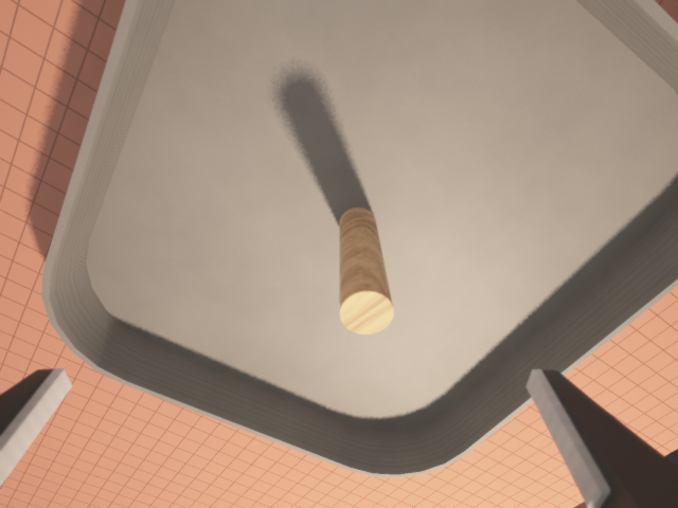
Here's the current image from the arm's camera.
closer to fingertips, the cylinder vs the tray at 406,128: the cylinder
sideways offset of the spot at 362,321 from fingertips: 0.7 inches right
EE-frame vertical error the spot at 670,126: 1.1 inches up
fingertips → the spot at 444,321: 6.6 inches
the spot at 670,126 lateral side relative to the gripper: right
the spot at 362,321 distance along gripper axis: 1.8 inches
